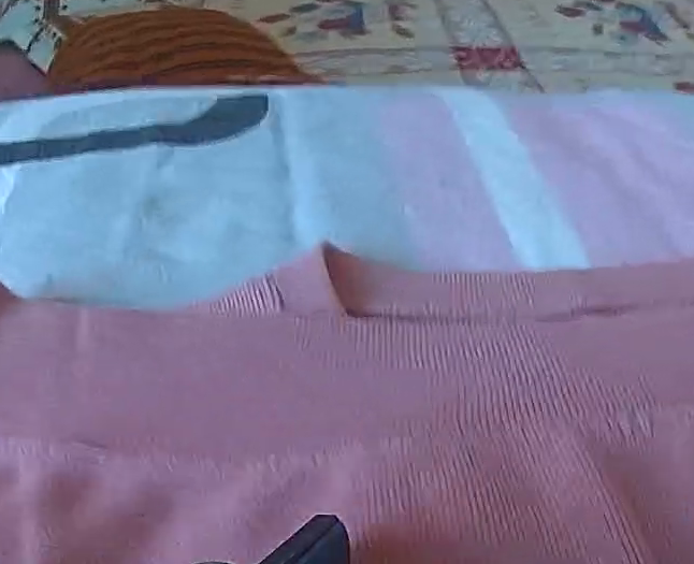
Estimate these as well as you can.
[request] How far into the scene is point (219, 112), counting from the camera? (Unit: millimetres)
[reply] 379
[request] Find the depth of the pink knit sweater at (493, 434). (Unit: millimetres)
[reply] 201
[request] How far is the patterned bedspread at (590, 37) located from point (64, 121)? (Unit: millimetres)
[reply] 1241
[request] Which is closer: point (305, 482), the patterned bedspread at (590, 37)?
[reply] point (305, 482)
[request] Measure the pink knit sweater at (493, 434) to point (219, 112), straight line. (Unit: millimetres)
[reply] 237
